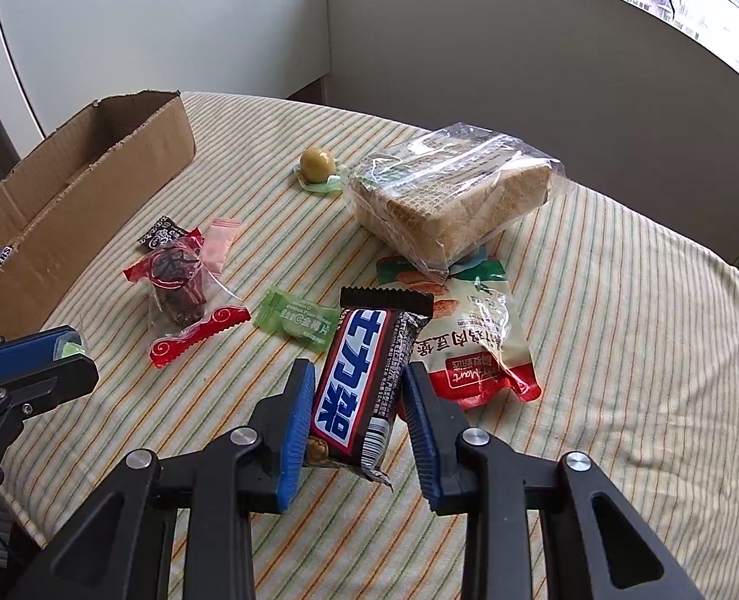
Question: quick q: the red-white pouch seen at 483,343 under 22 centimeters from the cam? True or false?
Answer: True

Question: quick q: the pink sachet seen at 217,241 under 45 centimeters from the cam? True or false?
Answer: True

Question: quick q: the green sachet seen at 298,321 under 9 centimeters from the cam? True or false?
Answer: False

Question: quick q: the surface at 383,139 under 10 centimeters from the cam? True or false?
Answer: False

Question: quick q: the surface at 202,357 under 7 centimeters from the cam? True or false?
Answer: False

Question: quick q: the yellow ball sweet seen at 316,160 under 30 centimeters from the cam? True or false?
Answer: True

